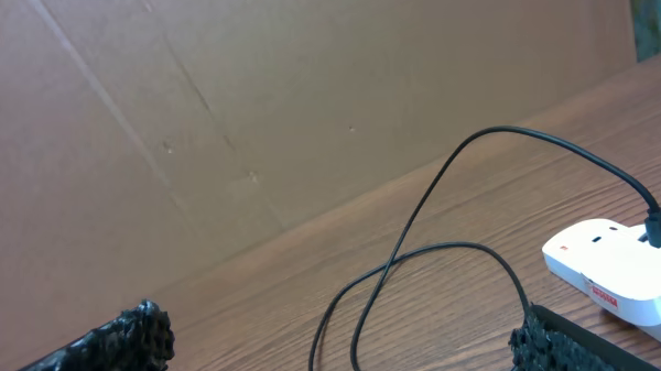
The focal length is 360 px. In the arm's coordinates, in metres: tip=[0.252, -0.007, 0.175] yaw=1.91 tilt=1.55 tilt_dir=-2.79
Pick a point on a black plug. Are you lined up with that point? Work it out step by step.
Black plug: pixel (659, 225)
Going straight down, the gripper lands: below the picture
Offset right in the picture ≈ 0.155 m
Offset up in the picture ≈ 0.123 m
Picture right, in the arm's axes = (cos(yaw), sin(yaw)) = (cos(1.91), sin(1.91)) = (-0.333, 0.943)
Picture up, in the arm's axes = (-sin(yaw), cos(yaw)) = (-0.943, -0.333)
Move = offset right × picture right + offset up × picture up = 0.155 × (-0.333, 0.943) + 0.123 × (-0.943, -0.333) = (-0.168, 0.105) m
New position = tip + move = (0.252, -0.007) + (-0.168, 0.105) = (0.084, 0.098) m
Length of the move = √((-0.168)² + 0.105²) = 0.198 m
Lined up (within 0.02 m)? 0.198 ≥ 0.02, so no
